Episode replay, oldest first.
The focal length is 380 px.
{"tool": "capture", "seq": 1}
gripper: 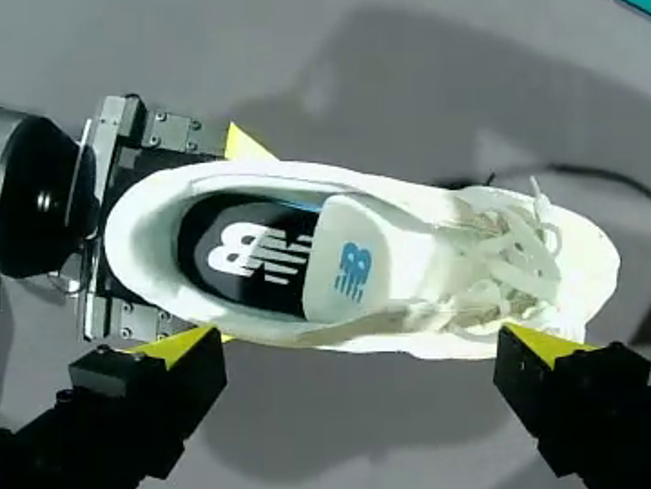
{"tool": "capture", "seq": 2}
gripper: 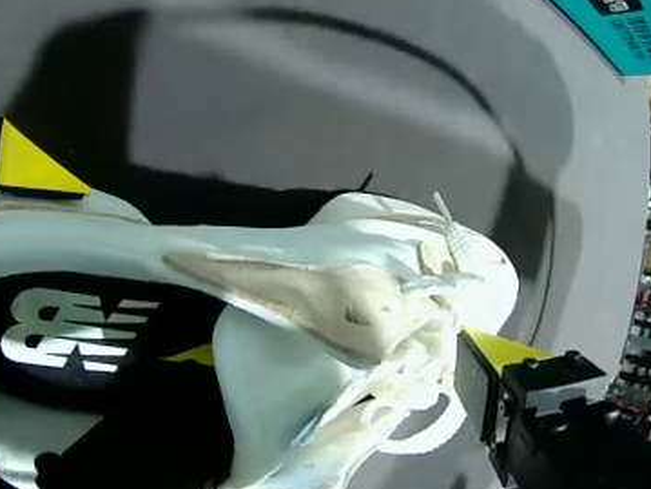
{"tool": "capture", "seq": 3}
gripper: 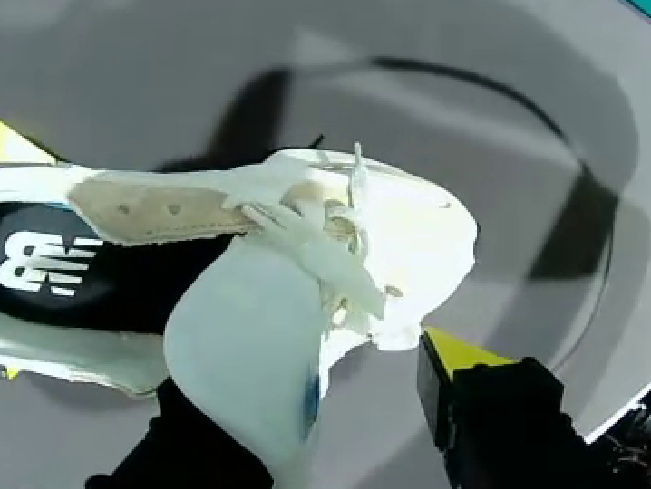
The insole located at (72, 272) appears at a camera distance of 15.4 cm.
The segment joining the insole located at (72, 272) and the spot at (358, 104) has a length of 18.6 cm.
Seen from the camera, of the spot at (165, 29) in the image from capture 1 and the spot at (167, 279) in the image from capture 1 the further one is the spot at (165, 29) in the image from capture 1.
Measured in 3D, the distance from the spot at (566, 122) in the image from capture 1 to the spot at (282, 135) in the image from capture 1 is 21.9 cm.
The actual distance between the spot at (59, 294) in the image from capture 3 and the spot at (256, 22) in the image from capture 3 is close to 18.2 cm.
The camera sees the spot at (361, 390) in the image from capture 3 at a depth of 25.8 cm.
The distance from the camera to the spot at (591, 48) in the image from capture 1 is 24.7 cm.
